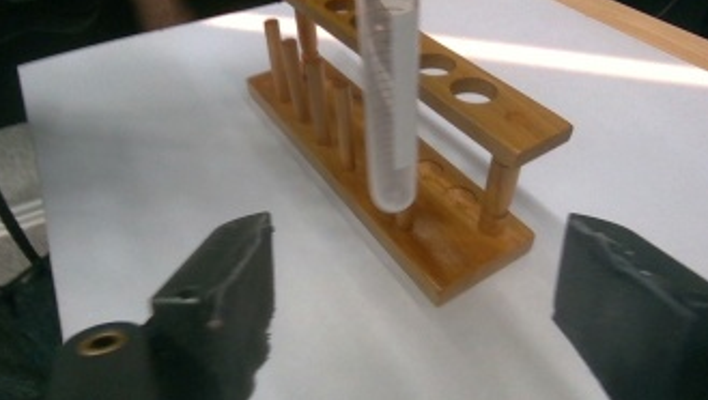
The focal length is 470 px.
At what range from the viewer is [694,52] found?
1.465ft

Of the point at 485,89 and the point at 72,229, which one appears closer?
the point at 485,89

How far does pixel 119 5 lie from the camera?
3.687 feet

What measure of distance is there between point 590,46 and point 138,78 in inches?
15.82

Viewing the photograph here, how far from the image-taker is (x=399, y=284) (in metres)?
0.247

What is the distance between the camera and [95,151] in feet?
1.126

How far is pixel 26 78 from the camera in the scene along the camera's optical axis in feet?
1.387

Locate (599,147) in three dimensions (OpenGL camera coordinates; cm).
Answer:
(17.2, 3.7, -32.2)

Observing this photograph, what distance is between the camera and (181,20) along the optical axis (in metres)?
1.188

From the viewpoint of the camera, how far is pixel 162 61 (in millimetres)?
431

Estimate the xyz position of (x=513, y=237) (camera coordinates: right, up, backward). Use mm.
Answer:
(86, -20, -248)

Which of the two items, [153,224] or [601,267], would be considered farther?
[153,224]

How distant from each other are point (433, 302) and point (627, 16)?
0.455 meters

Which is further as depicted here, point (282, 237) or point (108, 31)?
point (108, 31)

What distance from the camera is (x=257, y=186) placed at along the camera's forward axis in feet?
1.012

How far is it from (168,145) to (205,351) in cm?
30.3

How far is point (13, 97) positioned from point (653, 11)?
1.734 m
